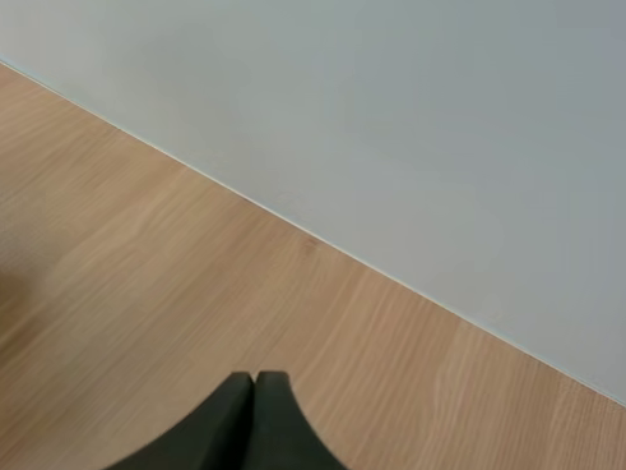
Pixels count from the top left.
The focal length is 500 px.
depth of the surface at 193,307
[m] 0.341 m
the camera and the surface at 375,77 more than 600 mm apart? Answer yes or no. no
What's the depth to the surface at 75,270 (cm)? 34.5 cm
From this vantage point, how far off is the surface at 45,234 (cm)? 36.2 cm
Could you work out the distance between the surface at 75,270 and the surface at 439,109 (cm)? 26.4 cm
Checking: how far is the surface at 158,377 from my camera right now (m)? 0.305 m
